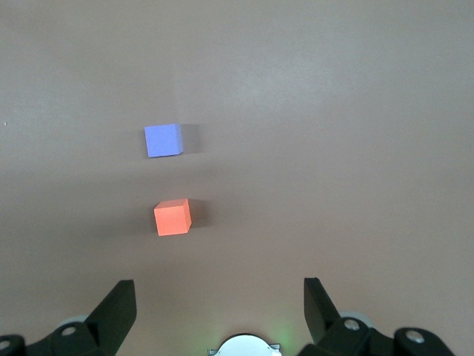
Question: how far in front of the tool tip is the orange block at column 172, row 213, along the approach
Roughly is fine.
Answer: Approximately 42 centimeters.

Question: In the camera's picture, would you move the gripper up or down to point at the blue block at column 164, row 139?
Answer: Up, in the camera frame.

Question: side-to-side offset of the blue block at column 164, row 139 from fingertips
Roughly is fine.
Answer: Estimate: 13 centimeters left.

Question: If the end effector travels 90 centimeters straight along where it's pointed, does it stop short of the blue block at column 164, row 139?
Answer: no

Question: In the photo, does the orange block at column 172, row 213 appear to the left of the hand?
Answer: yes

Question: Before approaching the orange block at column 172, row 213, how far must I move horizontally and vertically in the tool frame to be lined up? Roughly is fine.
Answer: Go 12 centimeters left and 6 centimeters down.

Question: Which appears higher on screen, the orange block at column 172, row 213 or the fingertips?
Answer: In the camera image, the orange block at column 172, row 213 appears higher than the fingertips.

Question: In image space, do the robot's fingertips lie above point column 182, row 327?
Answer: Yes.

